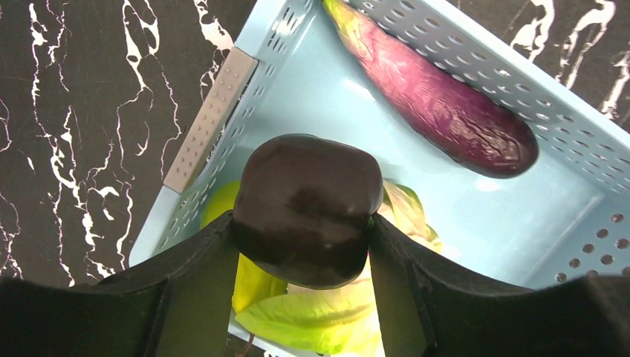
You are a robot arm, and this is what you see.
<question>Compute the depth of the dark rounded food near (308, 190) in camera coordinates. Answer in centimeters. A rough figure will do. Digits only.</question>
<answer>12</answer>
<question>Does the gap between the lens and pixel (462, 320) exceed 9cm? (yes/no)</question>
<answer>no</answer>
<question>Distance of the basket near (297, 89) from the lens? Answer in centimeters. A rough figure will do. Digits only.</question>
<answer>23</answer>
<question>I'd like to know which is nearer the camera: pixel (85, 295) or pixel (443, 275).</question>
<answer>pixel (85, 295)</answer>
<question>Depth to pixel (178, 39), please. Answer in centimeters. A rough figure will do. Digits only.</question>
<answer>22</answer>
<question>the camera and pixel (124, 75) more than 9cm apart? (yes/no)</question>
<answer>yes</answer>
